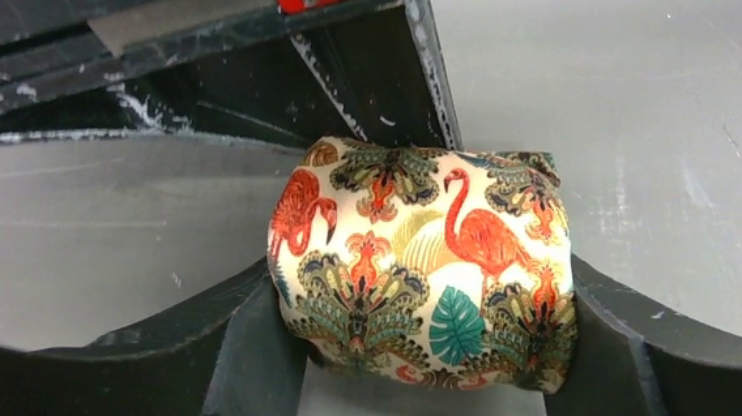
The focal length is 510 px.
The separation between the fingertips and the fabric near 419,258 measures 0.048 metres.
